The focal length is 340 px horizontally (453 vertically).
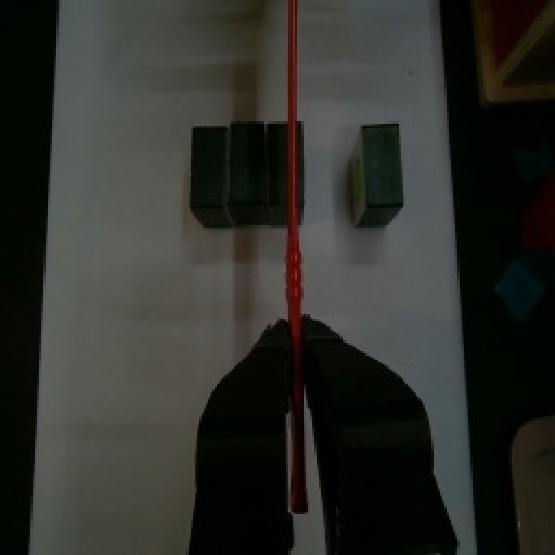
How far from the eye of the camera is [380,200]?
0.626 feet

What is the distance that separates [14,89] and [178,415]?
0.217m

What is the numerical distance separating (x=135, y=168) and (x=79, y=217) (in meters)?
0.047

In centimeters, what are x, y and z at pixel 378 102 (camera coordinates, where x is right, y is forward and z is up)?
(6.9, 23.7, 9.2)

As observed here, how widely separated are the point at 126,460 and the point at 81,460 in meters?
0.030

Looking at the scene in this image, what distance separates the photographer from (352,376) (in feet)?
0.280

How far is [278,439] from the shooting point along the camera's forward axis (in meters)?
0.071

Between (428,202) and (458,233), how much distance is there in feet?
0.081

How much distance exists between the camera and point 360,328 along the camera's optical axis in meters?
0.220

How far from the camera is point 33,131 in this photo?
0.800 ft

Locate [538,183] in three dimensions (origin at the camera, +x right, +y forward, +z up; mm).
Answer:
(175, 226, 48)

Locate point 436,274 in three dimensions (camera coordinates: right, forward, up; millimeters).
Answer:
(103, 222, 2)

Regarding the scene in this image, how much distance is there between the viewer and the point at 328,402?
82 millimetres

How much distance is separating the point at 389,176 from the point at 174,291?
0.146m

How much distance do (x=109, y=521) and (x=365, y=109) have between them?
0.264 metres

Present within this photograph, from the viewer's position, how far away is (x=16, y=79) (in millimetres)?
249

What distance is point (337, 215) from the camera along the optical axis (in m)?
0.229

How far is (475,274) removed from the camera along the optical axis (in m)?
0.221
